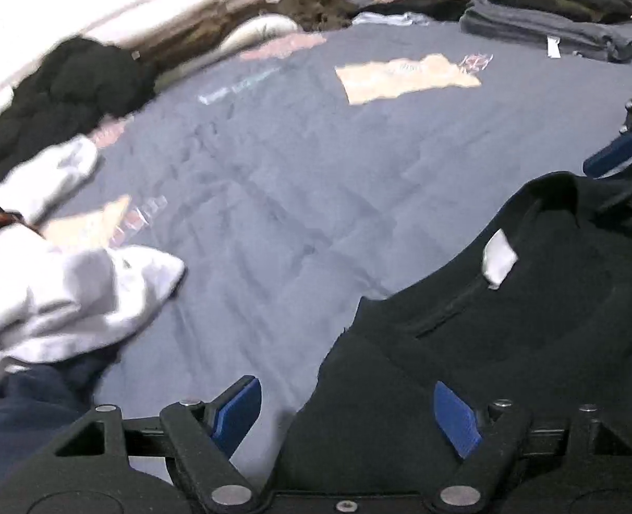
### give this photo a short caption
robot gripper over clothes on a bed

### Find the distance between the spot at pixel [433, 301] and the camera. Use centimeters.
19.2

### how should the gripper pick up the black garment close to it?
pinch the fabric gently and lift slowly so it doesn't snag or stretch.

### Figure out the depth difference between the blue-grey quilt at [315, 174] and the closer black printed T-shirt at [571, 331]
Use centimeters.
19.1

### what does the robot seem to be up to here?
it looks like it's handling clothes, maybe to fold or sort them.

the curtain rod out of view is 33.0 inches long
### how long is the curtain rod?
33.0 inches

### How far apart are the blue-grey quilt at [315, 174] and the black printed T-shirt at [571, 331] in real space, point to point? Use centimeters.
25.3

